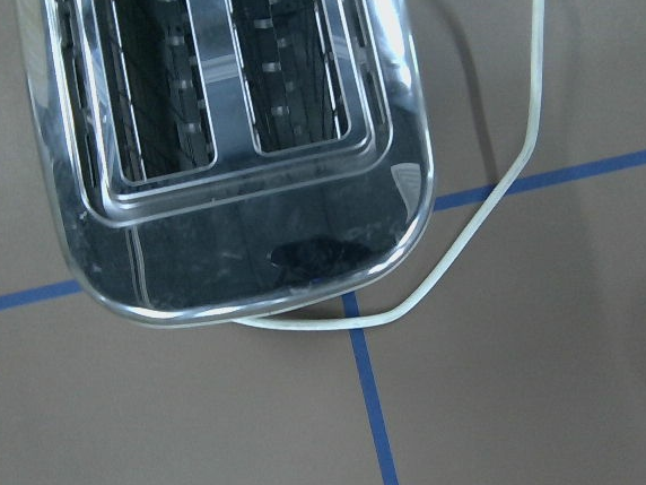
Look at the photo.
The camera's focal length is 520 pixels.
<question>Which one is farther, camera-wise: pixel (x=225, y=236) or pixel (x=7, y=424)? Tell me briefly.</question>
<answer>Seen from the camera, of pixel (x=225, y=236) and pixel (x=7, y=424) the further one is pixel (x=7, y=424).</answer>
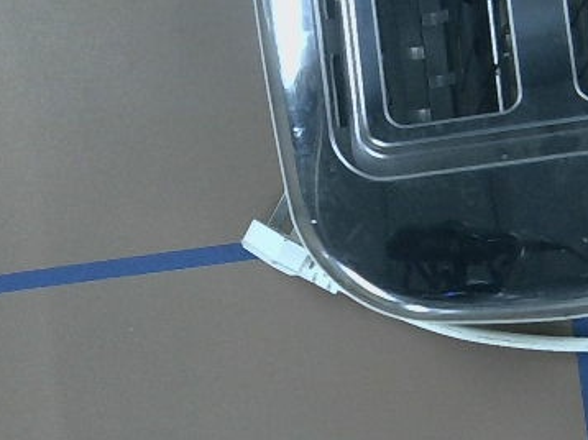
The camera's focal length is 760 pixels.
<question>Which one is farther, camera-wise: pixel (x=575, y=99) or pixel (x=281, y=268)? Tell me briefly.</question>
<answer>Seen from the camera, of pixel (x=575, y=99) and pixel (x=281, y=268) the further one is pixel (x=281, y=268).</answer>
